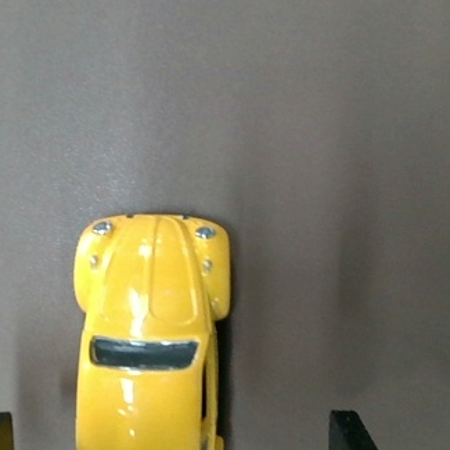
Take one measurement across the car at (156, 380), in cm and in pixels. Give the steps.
Real span ≈ 3.8 cm
Edge pixels: (78, 379), (217, 381)
Span in the image = √((217 − 78)² + (381 − 379)²) = 139 px
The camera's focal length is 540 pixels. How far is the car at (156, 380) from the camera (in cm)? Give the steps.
Depth = focal length × real span ÷ span in the image = 540 × 3.8 ÷ 139 = 14.8 cm
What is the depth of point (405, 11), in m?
0.17
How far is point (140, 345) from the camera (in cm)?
14.5
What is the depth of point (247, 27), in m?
0.17
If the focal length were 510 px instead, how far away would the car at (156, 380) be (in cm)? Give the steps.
Depth = focal length × real span ÷ span in the image = 510 × 3.8 ÷ 139 = 13.9 cm
